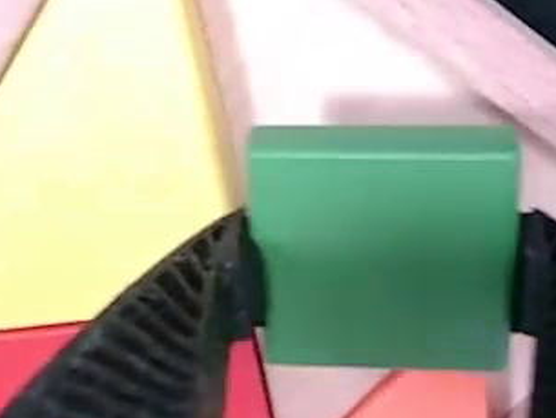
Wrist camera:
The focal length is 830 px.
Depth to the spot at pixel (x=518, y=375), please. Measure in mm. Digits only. 151
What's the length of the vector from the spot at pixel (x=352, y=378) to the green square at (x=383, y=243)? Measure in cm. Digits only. 4.4
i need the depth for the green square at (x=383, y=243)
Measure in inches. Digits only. 4.6
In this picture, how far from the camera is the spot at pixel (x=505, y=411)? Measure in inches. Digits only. 6.1
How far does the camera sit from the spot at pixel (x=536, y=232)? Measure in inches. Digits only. 4.4
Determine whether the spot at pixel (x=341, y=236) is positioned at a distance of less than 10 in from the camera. yes
